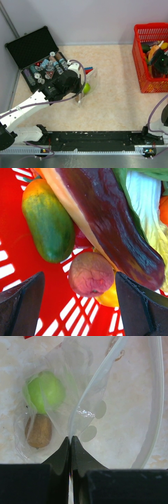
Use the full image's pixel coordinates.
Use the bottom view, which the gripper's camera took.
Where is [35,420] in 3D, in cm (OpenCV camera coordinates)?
(-9.4, 0.1, 28.9)

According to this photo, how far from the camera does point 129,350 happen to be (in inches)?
15.47

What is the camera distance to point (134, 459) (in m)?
0.39

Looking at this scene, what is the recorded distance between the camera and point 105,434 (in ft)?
1.21

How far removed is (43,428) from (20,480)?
0.874 ft

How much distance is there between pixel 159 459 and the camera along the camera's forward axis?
1.366 ft

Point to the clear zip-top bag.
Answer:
(117, 406)

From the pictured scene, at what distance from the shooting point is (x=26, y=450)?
1.025 feet

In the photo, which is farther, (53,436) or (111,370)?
(111,370)

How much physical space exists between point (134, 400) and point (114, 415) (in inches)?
2.67

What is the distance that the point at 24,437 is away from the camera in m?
0.31

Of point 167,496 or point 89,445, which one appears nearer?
point 167,496

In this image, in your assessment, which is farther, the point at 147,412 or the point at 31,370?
the point at 147,412

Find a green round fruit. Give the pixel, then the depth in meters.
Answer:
(44, 392), 0.271 meters

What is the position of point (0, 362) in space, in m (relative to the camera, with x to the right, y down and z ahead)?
(-0.173, -0.119, 0.299)

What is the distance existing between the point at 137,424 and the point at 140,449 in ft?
0.21

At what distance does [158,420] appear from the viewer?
415 mm

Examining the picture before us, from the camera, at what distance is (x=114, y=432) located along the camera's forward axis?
37.7cm

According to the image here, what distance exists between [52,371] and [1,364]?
106 mm
